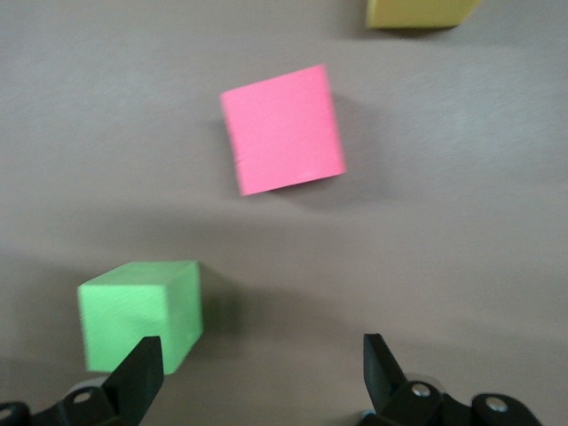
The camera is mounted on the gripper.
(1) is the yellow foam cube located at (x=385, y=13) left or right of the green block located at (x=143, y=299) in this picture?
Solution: right
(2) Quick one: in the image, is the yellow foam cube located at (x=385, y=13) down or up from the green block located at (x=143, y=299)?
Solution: up
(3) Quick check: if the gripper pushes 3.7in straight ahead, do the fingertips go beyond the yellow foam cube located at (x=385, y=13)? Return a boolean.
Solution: true
